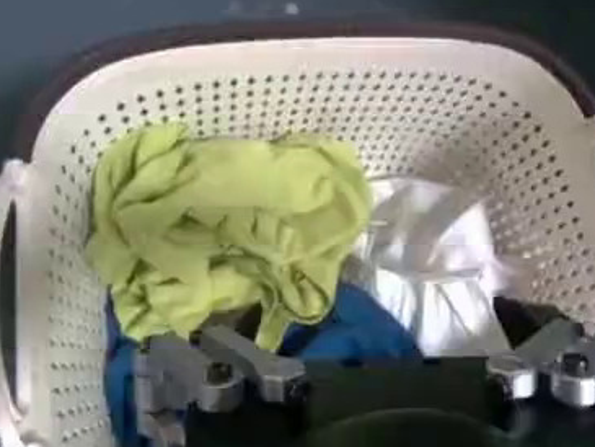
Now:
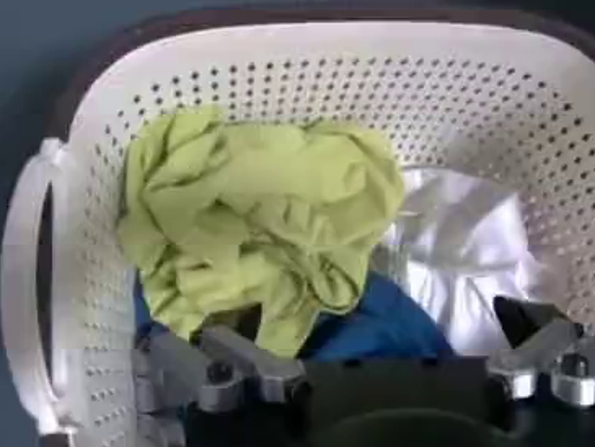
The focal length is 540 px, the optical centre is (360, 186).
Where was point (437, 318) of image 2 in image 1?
[408, 325]
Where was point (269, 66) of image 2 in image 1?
[234, 82]
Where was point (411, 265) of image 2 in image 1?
[381, 273]
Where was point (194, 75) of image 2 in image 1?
[159, 94]
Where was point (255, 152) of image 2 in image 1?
[222, 167]
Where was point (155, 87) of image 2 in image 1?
[120, 106]
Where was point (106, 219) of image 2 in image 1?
[74, 237]
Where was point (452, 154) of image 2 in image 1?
[421, 163]
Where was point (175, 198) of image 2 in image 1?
[143, 214]
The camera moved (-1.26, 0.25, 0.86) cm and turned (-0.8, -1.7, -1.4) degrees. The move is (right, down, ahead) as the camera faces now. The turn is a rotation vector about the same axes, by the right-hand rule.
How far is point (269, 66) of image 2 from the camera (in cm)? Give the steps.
Match in image 1: (234, 82)
Lens distortion: small
Without the rotation = (234, 82) rotated by (0.8, 1.7, 1.4) degrees = (253, 72)
Parallax in x = 253 - 269 = -16 px
Pixels from centre = 253 - 360 = -107 px
Depth = (focal length * move right - pixels from centre * move ahead) / parallax = (540 * (-1.26) - (-107) * 0.86) / (-16) = (-680.4 - (-92.02)) / (-16) = -588.38 / (-16) = 36.8 cm
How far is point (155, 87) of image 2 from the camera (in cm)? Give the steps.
Match in image 1: (120, 106)
Lens distortion: small
Without the rotation = (120, 106) rotated by (0.8, 1.7, 1.4) degrees = (141, 94)
Parallax in x = 141 - 155 = -14 px
Pixels from centre = 141 - 360 = -219 px
Depth = (focal length * move right - pixels from centre * move ahead) / parallax = (540 * (-1.26) - (-219) * 0.86) / (-14) = (-680.4 - (-188.34)) / (-14) = -492.06 / (-14) = 35.1 cm
